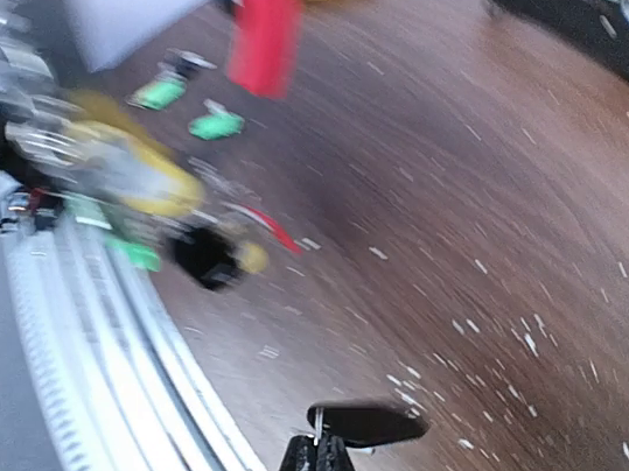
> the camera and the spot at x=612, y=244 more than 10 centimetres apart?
Yes
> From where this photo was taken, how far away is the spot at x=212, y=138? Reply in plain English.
Depth: 36.9 centimetres.
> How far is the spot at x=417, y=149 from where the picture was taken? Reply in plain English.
Estimated at 30.5 centimetres.
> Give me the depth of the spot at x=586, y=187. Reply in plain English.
25.4 centimetres, roughly.
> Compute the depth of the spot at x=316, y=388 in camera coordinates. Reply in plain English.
It's 24.3 centimetres away.
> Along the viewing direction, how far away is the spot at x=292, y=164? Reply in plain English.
32.8 centimetres or so.
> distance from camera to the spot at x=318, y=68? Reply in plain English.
That's 37.8 centimetres.
